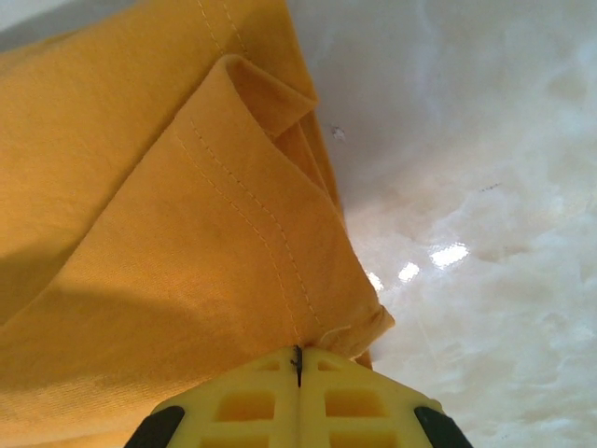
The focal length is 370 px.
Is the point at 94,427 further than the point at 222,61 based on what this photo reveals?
Yes

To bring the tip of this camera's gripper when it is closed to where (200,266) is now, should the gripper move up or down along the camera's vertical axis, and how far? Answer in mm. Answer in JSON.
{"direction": "up", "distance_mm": 20}

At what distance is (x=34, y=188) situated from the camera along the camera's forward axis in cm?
14.6

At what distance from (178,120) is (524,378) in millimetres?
184

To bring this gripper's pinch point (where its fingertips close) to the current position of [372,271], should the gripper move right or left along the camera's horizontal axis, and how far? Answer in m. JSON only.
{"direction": "right", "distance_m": 0.030}

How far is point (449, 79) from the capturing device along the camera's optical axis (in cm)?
12.7

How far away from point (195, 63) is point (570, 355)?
197 mm

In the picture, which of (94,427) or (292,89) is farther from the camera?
(94,427)

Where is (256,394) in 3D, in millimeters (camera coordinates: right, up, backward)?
(-8, -32, -71)

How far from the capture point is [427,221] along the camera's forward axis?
14.3 centimetres

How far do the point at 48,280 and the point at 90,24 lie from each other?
10.8 cm

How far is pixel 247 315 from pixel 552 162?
0.421ft

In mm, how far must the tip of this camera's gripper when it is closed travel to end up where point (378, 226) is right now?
70

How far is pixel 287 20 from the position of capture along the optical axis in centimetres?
12.1

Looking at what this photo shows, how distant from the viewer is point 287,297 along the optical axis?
131mm

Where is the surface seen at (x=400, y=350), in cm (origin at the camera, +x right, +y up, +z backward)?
(4.5, -5.4, -16.1)

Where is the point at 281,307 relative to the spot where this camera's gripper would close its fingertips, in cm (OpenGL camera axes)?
(-0.7, 0.6, -4.1)

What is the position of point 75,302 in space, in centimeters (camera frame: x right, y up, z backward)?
(-9.5, -3.2, -15.5)

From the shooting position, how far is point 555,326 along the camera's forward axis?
156 millimetres

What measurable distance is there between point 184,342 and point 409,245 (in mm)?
99

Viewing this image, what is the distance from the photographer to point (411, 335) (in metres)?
0.159

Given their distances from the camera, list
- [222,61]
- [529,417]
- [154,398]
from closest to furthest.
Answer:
[222,61]
[154,398]
[529,417]

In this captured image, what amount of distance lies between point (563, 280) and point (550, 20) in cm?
9.8

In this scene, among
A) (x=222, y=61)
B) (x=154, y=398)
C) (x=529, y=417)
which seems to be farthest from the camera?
(x=529, y=417)

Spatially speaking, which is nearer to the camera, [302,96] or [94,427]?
[302,96]

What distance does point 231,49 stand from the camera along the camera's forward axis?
128mm

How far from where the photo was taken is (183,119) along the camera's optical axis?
0.431 ft
